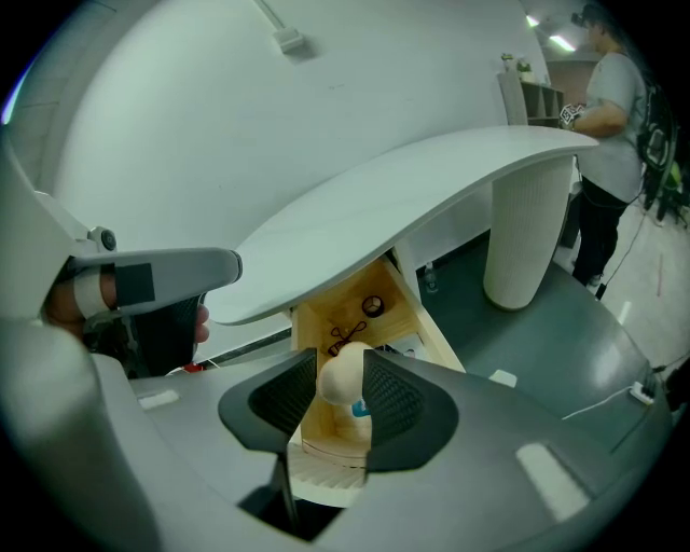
<question>distance from pixel (317, 259) to the white table at (409, 194), in m?</question>
<answer>approx. 0.139m</answer>
<question>distance from pixel (224, 201) to pixel (251, 228), in m?</question>
<answer>approx. 0.164m</answer>
<question>distance from pixel (474, 225) to pixel (369, 211), in m?</question>
<answer>approx. 0.978m</answer>
<question>distance from pixel (369, 244) to pixel (380, 268), in m?</question>
<answer>approx. 0.191m</answer>
<question>i need the depth for the white table at (409, 194)
[m]</question>
<answer>approx. 0.186m</answer>
